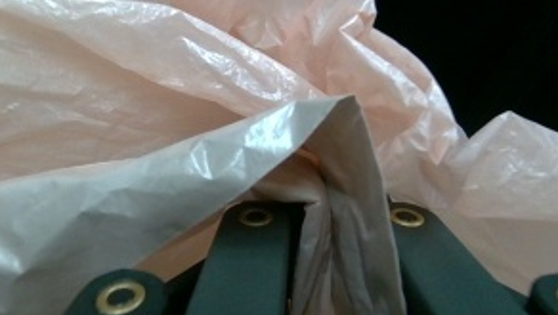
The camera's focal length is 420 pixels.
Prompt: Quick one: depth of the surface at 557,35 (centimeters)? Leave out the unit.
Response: 122.7

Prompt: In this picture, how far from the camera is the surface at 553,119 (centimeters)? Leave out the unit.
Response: 134.0

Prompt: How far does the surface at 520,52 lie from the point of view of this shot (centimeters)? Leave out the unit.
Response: 129.3

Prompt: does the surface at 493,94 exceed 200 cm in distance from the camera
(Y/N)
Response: N

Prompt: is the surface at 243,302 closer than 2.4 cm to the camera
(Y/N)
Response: N

